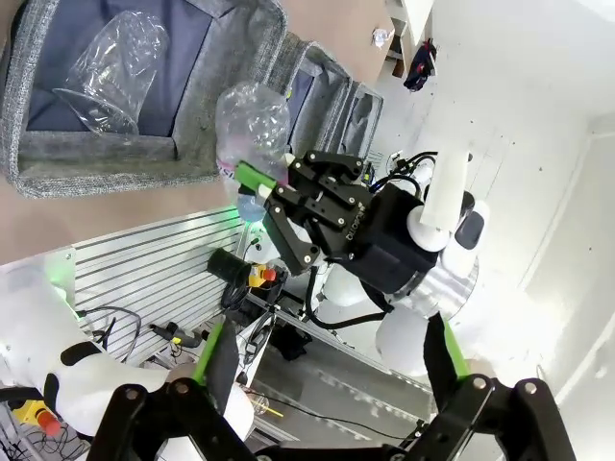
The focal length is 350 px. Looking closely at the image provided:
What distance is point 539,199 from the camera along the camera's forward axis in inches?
120.12

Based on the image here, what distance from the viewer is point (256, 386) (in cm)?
329.9

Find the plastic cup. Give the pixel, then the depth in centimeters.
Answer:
[110,71], 27.2 centimeters

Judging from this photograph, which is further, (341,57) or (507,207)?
(507,207)

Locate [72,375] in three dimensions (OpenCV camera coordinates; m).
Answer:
(-0.270, 0.158, 0.308)

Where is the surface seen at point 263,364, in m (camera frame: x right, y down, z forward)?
(-0.517, 1.428, 3.681)

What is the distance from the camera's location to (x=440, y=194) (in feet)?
0.732

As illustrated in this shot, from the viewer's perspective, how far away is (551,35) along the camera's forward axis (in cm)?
198.4

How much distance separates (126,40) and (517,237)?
3.787 m

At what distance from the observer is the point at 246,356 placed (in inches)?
50.26

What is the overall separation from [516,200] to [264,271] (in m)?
3.064

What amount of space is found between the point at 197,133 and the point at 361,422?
11.662ft

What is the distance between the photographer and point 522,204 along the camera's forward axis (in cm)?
313.8

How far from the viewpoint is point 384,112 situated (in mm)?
3514

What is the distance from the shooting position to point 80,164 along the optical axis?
0.268 metres

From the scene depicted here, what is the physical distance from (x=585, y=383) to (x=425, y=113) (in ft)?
9.494

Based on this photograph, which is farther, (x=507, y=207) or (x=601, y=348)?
(x=507, y=207)

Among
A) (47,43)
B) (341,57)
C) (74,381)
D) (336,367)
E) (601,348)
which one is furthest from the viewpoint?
(336,367)
